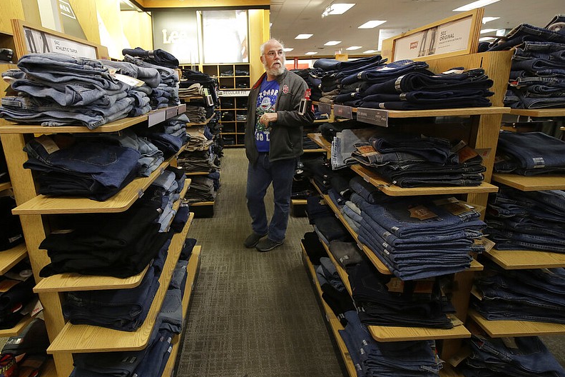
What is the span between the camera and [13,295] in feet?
5.09

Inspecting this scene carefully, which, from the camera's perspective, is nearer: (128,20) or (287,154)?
(287,154)

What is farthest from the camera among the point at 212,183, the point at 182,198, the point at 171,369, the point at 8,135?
the point at 212,183

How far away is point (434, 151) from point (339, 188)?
2.79ft

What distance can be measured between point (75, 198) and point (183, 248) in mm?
1390

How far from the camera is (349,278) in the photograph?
174cm

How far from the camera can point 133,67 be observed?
1.76 meters

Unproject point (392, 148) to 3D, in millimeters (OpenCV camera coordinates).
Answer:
(487, -179, 1479)

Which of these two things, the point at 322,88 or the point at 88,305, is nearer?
the point at 88,305

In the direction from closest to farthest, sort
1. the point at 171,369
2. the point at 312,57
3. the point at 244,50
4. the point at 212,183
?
the point at 171,369, the point at 212,183, the point at 244,50, the point at 312,57

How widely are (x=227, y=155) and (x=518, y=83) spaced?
7.03m

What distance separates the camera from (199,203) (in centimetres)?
418

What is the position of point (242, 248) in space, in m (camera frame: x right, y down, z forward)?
(-0.42, 0.63, 3.48)

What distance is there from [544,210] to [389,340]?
0.97 meters

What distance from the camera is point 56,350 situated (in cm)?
134

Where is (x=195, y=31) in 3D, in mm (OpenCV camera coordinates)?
(-2070, -3708, 7851)

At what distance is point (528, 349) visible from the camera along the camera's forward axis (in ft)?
5.44

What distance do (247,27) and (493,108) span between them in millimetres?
7785

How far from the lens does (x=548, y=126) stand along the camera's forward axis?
12.8 feet

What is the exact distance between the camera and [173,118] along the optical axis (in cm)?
256

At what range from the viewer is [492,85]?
1.43 metres

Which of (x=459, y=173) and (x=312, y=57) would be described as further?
(x=312, y=57)

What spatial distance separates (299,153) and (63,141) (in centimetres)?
199
